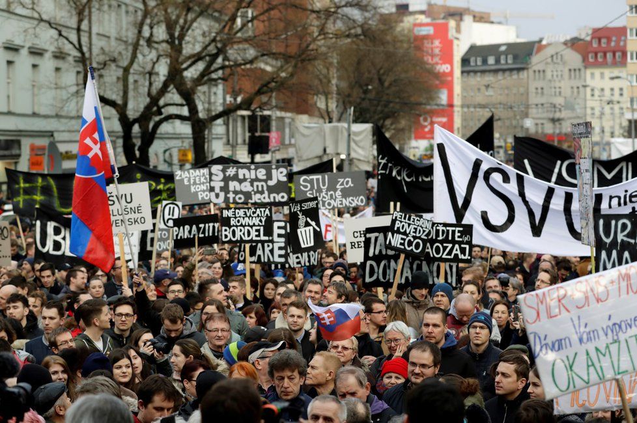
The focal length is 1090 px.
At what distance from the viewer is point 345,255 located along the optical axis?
55.8 ft

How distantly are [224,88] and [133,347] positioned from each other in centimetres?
3880

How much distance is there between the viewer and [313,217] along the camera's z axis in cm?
1420

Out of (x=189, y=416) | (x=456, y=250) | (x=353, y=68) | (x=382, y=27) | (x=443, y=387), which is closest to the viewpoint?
(x=443, y=387)

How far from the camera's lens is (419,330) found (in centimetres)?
970

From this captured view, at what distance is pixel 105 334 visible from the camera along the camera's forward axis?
28.9 feet

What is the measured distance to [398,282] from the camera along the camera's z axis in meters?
11.7

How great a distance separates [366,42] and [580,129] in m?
49.9

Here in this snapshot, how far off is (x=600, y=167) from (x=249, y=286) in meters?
4.15

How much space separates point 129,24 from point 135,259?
31.7 metres

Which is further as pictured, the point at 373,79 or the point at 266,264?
the point at 373,79

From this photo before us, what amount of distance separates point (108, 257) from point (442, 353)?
488 cm

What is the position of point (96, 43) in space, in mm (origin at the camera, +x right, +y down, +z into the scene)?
(-8488, -6444, 41688)

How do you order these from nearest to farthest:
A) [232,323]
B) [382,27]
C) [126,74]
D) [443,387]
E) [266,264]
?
[443,387], [232,323], [266,264], [126,74], [382,27]

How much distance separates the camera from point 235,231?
13.3 m

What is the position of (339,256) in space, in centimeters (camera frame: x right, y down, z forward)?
(33, 70, 1677)

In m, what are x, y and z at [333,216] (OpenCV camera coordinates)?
(0.24, 0.08, 17.27)

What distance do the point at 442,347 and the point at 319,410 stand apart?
2.69 m

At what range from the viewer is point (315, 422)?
5.43m

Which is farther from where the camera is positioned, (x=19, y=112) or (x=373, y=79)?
(x=373, y=79)

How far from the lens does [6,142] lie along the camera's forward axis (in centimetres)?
3559

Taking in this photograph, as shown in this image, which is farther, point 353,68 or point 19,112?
point 353,68

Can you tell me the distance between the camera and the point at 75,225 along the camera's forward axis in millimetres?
11641
